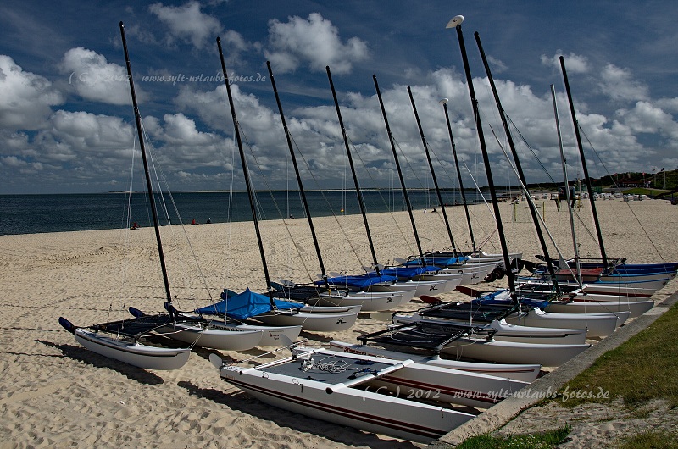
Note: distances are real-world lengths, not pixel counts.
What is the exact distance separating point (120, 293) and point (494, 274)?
15.2 m

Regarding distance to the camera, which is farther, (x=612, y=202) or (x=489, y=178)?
(x=612, y=202)

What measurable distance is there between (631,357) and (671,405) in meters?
2.35

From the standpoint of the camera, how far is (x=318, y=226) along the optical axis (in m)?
46.8

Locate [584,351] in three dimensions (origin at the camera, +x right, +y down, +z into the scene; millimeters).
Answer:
(4609, 2380, 8430)

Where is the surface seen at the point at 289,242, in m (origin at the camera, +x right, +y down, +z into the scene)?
(-3.61, 1.33, 32.69)

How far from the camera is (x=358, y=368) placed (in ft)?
26.9

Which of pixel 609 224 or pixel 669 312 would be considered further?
pixel 609 224

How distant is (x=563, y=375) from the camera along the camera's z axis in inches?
277

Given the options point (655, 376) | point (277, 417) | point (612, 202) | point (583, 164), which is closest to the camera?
point (655, 376)

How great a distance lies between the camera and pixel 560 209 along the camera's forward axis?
50781 mm

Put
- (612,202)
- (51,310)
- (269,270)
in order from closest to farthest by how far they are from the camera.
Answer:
1. (51,310)
2. (269,270)
3. (612,202)

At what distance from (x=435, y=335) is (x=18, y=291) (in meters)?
18.2

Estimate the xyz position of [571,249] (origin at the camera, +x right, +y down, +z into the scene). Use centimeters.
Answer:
(1261, 136, 2433)

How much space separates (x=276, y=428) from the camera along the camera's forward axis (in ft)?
23.9

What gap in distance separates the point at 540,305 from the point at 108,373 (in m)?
10.5

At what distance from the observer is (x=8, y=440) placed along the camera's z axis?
23.5 feet

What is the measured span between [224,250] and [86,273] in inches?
339

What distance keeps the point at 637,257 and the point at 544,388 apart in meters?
17.9

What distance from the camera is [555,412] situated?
580 cm

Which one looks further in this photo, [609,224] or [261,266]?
[609,224]

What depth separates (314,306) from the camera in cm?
1341

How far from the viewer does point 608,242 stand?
25.7 metres
